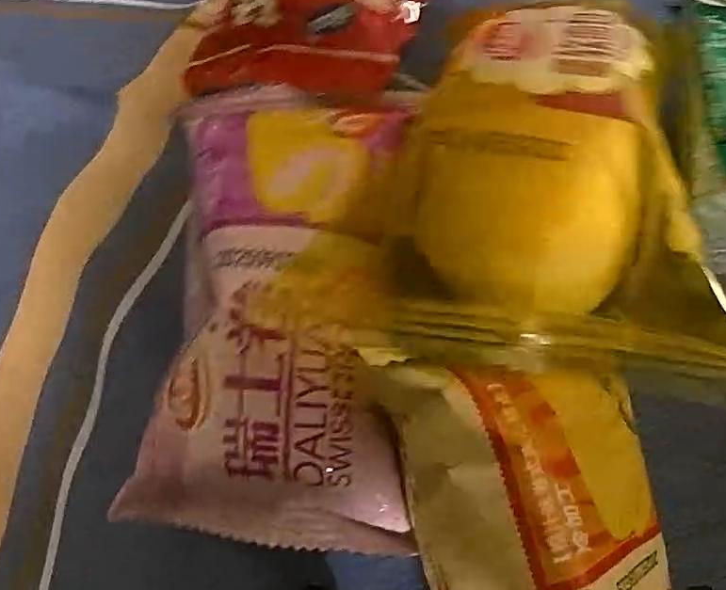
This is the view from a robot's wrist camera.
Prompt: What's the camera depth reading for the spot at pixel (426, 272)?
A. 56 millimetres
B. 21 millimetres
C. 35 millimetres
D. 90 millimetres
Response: D

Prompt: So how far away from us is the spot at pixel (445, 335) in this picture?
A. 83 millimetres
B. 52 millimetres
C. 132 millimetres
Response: A

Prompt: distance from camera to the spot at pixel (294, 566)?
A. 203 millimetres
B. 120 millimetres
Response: B

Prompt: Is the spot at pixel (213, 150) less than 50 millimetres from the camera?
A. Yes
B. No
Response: B

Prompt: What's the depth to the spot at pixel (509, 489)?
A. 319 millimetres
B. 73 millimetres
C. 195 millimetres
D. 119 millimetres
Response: B

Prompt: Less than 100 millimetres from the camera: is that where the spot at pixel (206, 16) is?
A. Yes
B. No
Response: B

